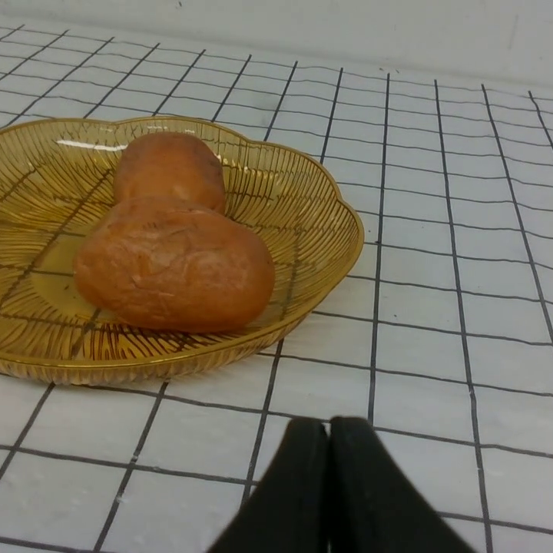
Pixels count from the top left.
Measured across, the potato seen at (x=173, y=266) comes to 64 mm.
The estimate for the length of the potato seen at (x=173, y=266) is 92 mm.
